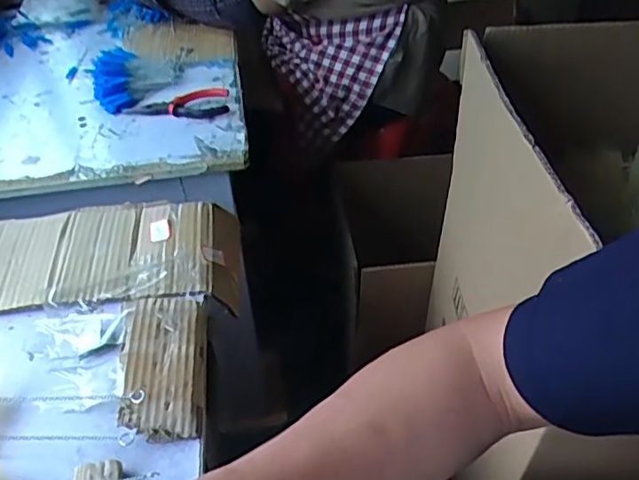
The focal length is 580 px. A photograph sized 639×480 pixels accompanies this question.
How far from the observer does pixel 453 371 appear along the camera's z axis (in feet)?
1.184

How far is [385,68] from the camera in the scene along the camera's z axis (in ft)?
3.842

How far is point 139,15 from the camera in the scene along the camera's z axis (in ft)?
3.752

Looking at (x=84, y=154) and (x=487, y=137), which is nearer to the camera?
(x=487, y=137)

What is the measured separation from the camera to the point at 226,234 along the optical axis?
72.0 centimetres

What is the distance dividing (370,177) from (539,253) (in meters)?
0.447

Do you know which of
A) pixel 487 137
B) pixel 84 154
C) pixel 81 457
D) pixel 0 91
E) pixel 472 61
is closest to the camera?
pixel 81 457

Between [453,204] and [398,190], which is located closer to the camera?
[453,204]

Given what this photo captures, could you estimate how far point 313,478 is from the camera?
0.329m

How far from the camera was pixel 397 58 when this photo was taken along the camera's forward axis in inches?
45.69

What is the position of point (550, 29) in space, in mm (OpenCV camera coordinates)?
(282, -256, 714)

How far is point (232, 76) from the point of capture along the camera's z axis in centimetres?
97.2

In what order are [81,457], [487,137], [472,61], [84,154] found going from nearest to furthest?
1. [81,457]
2. [472,61]
3. [487,137]
4. [84,154]

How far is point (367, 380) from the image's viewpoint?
368mm

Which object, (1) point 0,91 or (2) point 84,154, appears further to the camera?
(1) point 0,91

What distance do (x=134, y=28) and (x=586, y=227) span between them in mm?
959

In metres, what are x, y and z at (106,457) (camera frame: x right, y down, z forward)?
(-0.181, 0.184, 0.496)

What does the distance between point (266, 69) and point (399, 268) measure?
1.616 ft

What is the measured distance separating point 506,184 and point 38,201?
25.11 inches

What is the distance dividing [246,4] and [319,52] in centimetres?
17.0

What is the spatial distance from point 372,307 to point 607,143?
0.501 m

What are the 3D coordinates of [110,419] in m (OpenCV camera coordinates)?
(-0.186, 0.159, 0.521)

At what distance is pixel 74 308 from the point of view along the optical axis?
2.001 feet
